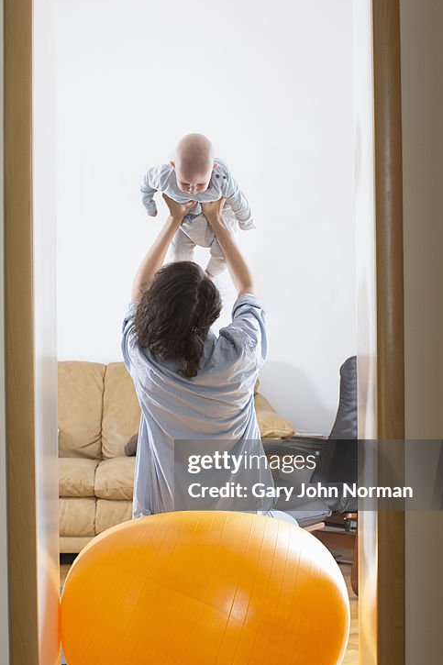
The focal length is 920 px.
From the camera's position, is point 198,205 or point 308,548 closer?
point 308,548

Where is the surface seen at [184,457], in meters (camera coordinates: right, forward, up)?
(-0.12, 3.01, -0.41)

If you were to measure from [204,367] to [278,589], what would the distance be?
789 mm

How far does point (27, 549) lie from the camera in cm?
237

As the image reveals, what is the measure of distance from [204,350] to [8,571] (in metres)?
0.93

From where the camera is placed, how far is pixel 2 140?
236 centimetres

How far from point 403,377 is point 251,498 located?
38.3 inches

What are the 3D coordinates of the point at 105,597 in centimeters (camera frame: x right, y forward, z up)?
(-30, 243, -69)

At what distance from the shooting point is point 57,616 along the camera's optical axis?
260 centimetres

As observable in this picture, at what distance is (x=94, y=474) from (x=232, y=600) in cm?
219

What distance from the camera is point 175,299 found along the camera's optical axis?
3.06 m

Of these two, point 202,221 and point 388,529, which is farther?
point 202,221

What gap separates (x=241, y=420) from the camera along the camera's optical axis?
304 cm

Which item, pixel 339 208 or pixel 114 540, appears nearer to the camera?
pixel 114 540

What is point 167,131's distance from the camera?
5.39m

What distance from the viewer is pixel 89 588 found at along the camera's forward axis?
2473 mm

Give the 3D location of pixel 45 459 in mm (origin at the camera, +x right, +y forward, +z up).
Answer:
(-477, 2513, -343)

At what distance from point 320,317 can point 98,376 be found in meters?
1.31

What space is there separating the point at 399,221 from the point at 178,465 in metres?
1.15

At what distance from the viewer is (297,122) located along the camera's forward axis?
533 centimetres

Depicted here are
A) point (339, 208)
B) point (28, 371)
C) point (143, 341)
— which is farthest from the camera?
point (339, 208)

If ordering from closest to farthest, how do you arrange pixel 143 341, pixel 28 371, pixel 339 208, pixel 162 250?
1. pixel 28 371
2. pixel 143 341
3. pixel 162 250
4. pixel 339 208

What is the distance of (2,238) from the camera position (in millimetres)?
2361
